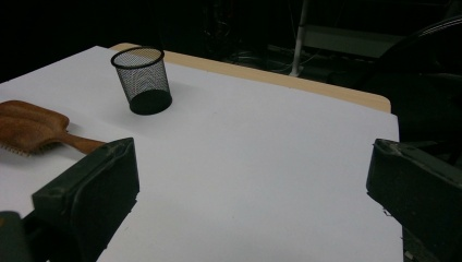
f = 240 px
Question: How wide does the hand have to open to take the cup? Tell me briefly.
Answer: Something like 7.5 centimeters.

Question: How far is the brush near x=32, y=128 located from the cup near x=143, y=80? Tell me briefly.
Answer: Somewhere around 17.7 centimeters.

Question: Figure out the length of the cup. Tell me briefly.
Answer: Somewhere around 12.7 centimeters.

